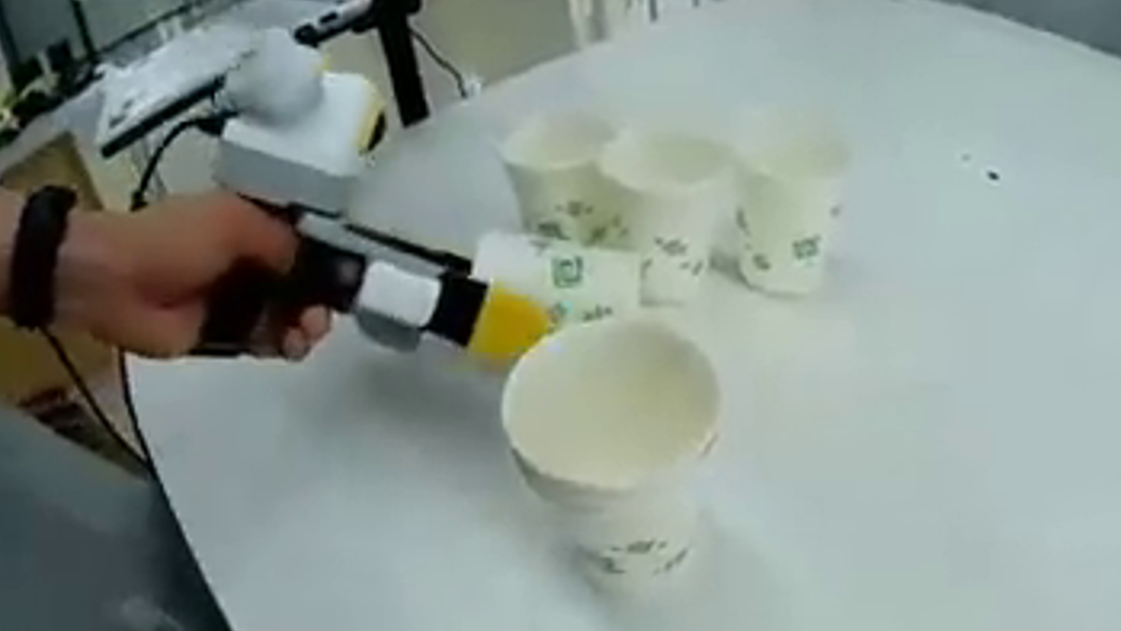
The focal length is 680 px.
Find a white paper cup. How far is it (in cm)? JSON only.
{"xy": [610, 411], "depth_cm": 21.8}
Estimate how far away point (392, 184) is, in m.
0.55
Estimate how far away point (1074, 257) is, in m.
0.42
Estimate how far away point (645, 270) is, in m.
0.38
